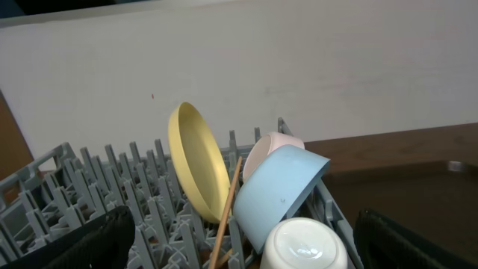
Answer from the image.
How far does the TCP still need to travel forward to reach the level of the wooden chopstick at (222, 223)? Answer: About 14.3 centimetres.
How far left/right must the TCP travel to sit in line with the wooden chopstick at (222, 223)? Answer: 2.1 centimetres to the left.
